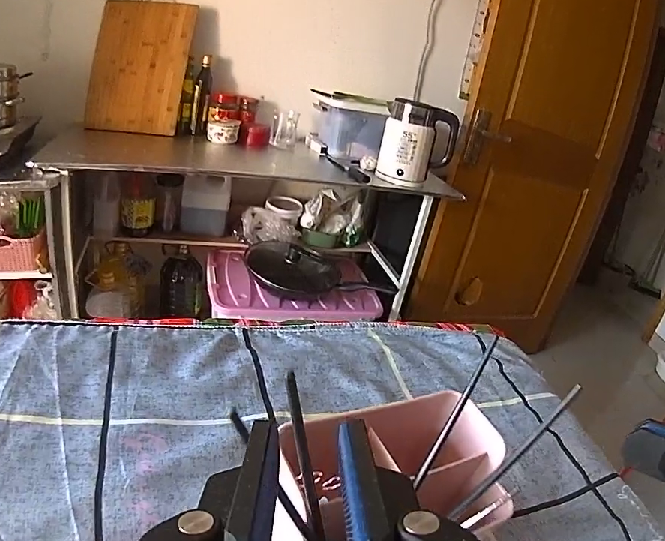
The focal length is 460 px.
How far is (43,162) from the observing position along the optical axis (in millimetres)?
959

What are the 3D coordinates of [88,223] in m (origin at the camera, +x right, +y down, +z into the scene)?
(-0.780, -0.164, 1.331)

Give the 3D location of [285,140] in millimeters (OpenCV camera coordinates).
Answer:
(-152, -428, 1472)

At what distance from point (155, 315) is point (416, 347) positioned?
4.149ft

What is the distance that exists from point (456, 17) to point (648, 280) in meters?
3.12

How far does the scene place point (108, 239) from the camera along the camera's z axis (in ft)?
4.54

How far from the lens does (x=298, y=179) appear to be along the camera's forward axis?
1.20 metres

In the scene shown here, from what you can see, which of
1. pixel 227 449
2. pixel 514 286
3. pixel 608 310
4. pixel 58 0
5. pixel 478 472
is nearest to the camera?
pixel 478 472

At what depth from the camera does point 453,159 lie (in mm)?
1425

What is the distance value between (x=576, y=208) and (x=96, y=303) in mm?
1818

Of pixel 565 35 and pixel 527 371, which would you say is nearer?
pixel 527 371

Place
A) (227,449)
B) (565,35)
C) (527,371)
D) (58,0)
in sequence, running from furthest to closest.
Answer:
(565,35) > (58,0) > (527,371) > (227,449)

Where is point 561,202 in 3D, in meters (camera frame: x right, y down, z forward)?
(0.888, -0.280, 1.629)

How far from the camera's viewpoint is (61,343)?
0.46 metres

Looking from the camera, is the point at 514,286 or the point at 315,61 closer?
the point at 315,61

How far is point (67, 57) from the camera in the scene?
1.22m

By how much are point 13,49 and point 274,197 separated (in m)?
1.10

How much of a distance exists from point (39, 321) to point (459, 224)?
134.6cm

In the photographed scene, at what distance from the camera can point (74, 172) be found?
1070 millimetres

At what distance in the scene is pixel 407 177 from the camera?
1283 millimetres

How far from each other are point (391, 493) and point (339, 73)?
5.330 ft

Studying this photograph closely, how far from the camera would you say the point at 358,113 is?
138.0 cm

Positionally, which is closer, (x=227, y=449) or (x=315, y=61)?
(x=227, y=449)
